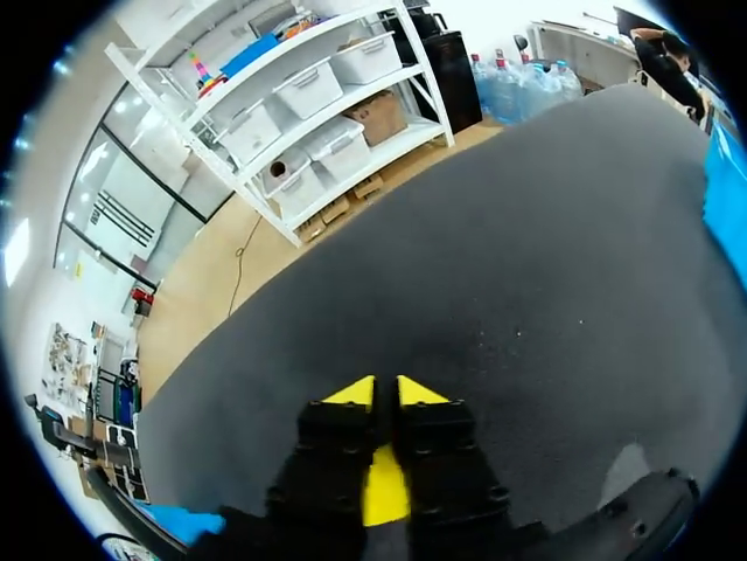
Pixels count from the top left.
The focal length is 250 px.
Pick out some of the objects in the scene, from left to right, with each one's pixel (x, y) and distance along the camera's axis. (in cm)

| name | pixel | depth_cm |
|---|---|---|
| white plastic storage bin | [253, 129] | 84.0 |
| white plastic storage bin | [291, 180] | 108.1 |
| white plastic storage bin | [311, 89] | 79.8 |
| brown cardboard box | [315, 224] | 134.8 |
| brown cardboard box | [339, 206] | 132.7 |
| white plastic storage bin | [340, 145] | 106.6 |
| white metal shelf | [353, 95] | 87.6 |
| brown cardboard box | [374, 182] | 131.1 |
| brown cardboard box | [382, 115] | 114.3 |
| white metal shelf | [419, 131] | 121.8 |

